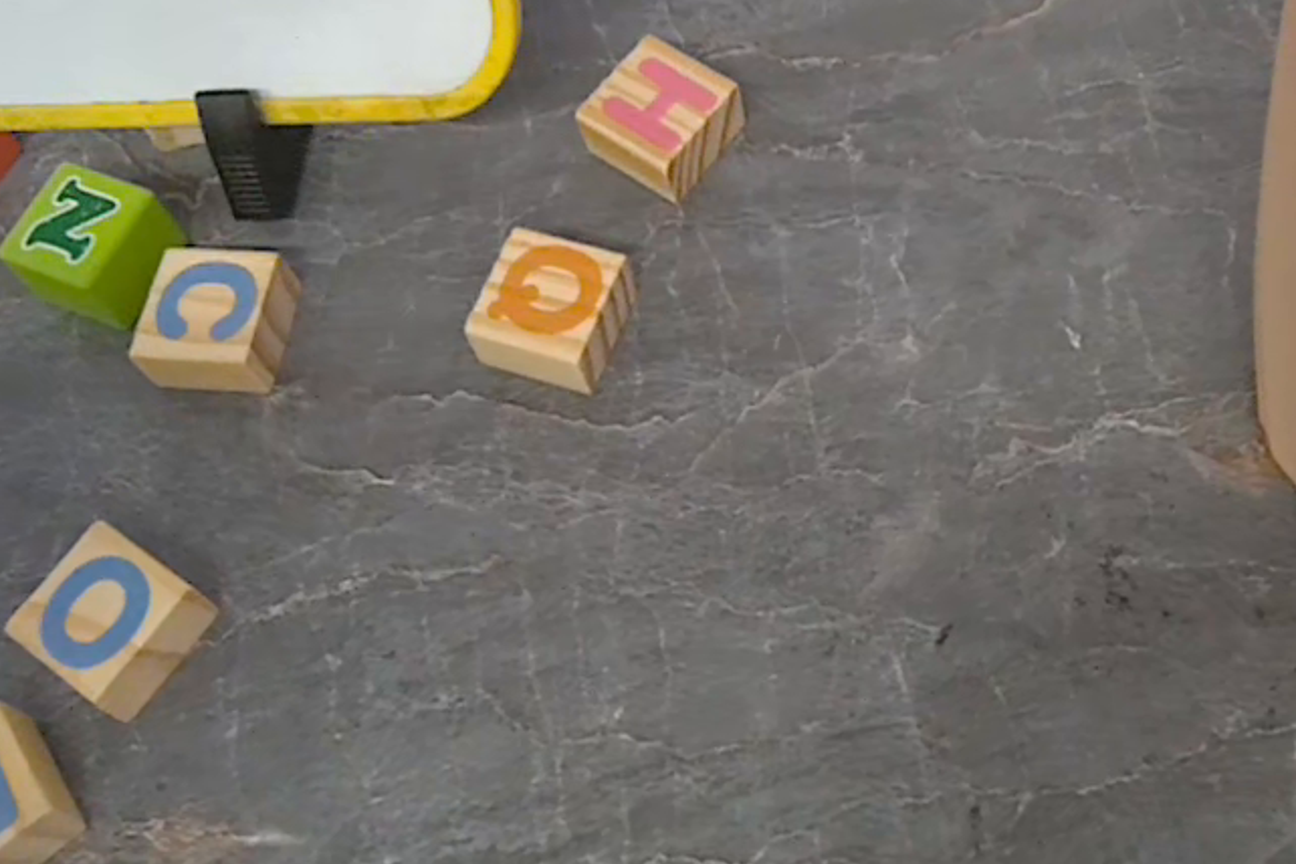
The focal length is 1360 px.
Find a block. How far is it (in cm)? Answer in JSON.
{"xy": [110, 614], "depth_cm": 29.3}
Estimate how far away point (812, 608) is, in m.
0.294
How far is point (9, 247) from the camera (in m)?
0.331
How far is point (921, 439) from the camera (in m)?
0.308
